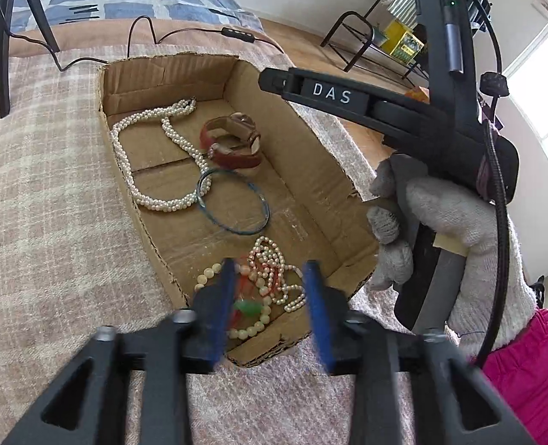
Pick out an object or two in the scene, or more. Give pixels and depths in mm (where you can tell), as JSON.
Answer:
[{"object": "shallow cardboard box", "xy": [323, 170], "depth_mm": 246}, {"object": "red-strapped watch", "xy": [232, 140], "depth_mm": 265}, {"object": "dark bangle", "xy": [232, 207]}, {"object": "white pearl necklace", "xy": [159, 144]}]

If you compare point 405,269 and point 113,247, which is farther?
point 113,247

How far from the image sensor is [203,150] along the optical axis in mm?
242

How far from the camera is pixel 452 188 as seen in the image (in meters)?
0.10

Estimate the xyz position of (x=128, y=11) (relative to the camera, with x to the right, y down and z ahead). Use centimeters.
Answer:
(-29.2, -41.5, 33.7)

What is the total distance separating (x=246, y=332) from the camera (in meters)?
0.18

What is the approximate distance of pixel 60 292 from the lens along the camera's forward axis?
13.6cm

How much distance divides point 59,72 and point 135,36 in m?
0.14

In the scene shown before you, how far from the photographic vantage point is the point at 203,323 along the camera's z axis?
0.268 ft

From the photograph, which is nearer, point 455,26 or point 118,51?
point 455,26

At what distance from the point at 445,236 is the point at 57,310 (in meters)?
0.24

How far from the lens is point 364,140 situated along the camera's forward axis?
1.14m

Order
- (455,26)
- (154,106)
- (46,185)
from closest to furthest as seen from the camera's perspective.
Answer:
(455,26) → (46,185) → (154,106)

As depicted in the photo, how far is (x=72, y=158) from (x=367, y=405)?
0.26 metres

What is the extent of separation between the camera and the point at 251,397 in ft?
0.56

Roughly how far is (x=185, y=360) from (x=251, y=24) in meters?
0.68

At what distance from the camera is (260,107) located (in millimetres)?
268

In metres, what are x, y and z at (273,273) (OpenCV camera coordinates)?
(0.000, 0.042, 0.215)
